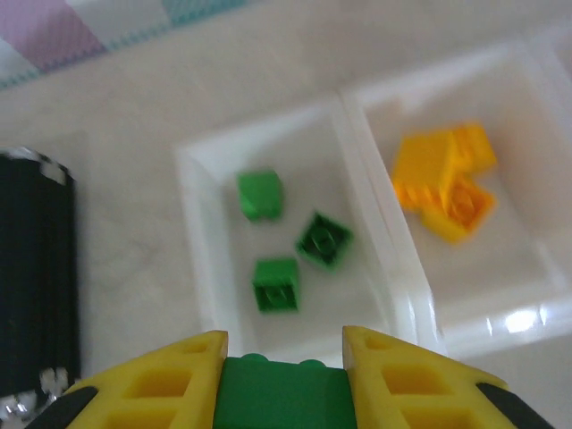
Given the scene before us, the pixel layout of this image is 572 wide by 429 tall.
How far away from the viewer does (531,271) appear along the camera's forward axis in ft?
0.83

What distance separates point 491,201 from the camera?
0.753ft

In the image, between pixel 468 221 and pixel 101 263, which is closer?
pixel 468 221

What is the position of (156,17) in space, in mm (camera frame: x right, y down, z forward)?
(-141, -225, 394)

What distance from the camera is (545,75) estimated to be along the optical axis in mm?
213

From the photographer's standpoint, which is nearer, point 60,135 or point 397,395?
point 397,395

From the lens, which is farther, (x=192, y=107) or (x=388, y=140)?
(x=192, y=107)

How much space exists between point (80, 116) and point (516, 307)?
429mm

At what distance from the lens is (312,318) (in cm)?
27.2

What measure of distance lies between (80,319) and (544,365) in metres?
0.36

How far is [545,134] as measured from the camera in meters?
0.21

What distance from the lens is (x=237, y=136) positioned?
0.797 feet

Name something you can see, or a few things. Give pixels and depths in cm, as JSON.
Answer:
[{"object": "green container", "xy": [239, 259], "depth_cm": 29.6}, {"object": "black case", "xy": [31, 267], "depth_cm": 26.3}, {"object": "yellow container", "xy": [500, 267], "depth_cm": 25.7}, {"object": "held green brick", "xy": [283, 397], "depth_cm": 7.2}]

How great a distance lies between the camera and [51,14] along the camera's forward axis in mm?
365

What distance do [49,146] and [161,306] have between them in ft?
0.73

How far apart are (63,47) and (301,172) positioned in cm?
32.7

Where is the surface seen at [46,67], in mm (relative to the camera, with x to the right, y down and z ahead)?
(-281, -178, 418)

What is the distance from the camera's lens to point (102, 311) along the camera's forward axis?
307mm
